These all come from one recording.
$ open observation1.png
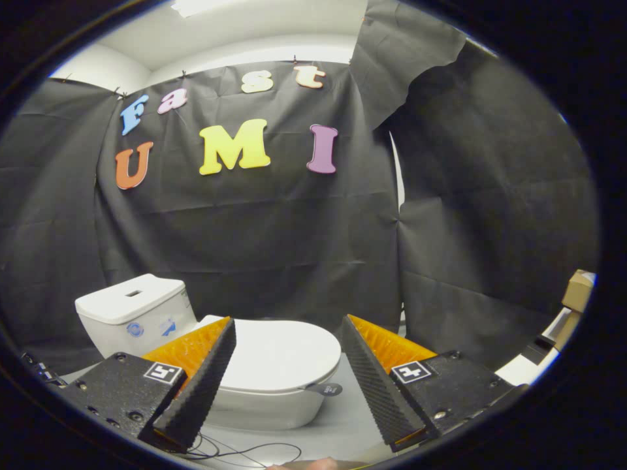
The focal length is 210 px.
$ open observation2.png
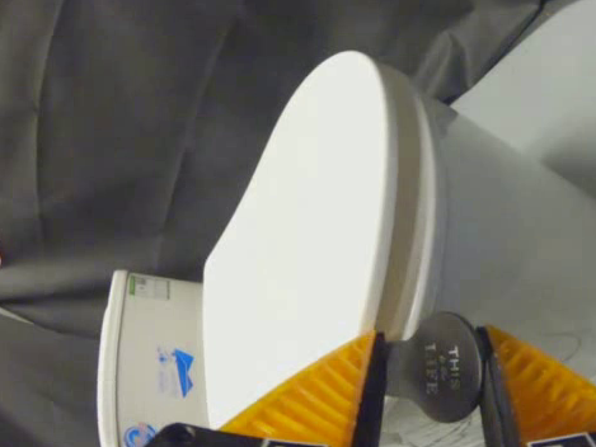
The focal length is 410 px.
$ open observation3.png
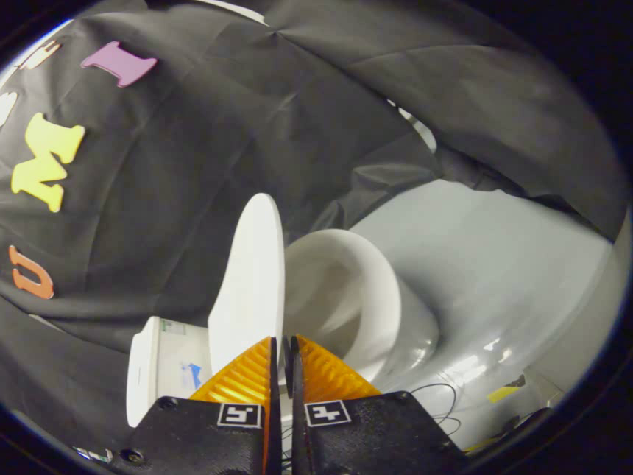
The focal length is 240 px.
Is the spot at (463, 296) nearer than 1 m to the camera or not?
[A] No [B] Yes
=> [B] Yes
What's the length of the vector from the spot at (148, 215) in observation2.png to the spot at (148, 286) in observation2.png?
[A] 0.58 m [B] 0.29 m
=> [A] 0.58 m
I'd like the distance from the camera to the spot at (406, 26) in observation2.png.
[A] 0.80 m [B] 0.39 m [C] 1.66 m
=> [A] 0.80 m
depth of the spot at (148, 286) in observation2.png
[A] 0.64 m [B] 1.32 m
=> [A] 0.64 m
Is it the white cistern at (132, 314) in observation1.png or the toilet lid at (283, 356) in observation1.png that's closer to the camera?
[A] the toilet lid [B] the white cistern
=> [B] the white cistern
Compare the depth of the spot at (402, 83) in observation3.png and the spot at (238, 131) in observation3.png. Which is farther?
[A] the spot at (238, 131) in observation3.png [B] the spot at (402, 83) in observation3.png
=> [A] the spot at (238, 131) in observation3.png
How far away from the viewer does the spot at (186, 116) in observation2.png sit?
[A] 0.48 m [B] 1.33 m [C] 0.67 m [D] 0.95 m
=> [D] 0.95 m
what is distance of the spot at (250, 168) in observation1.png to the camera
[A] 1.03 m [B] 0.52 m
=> [A] 1.03 m
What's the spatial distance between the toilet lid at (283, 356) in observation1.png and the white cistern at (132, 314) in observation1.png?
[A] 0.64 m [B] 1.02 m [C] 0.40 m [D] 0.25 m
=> [C] 0.40 m
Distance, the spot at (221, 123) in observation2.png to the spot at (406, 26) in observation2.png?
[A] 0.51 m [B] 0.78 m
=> [A] 0.51 m
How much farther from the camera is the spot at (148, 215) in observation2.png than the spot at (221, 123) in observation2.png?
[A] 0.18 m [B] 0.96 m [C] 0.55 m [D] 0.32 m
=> [A] 0.18 m
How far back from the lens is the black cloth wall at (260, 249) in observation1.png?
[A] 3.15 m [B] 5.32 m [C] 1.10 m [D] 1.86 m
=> [C] 1.10 m
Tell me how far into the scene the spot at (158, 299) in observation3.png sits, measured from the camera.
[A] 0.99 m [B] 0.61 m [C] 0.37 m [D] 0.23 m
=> [A] 0.99 m
